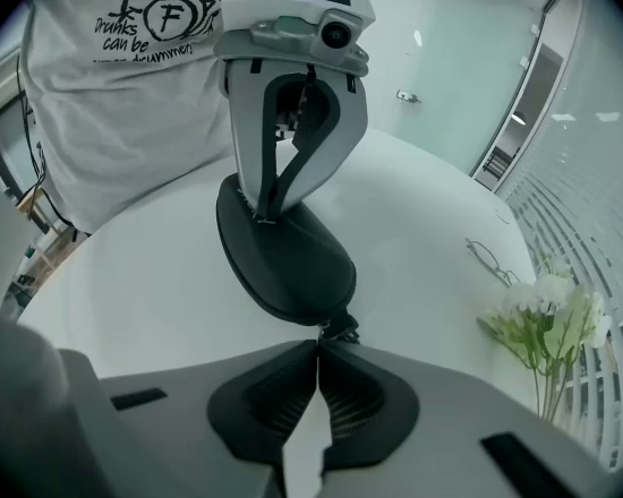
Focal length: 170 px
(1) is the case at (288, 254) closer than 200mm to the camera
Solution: yes
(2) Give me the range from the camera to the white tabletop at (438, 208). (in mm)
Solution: Its depth is about 254mm.
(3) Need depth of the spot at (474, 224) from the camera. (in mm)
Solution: That's 244mm.
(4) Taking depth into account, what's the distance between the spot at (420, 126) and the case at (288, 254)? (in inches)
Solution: 70.9in
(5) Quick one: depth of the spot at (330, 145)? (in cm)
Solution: Looks like 8.9cm.
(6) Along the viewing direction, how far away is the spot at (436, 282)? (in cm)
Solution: Close to 15.8cm.
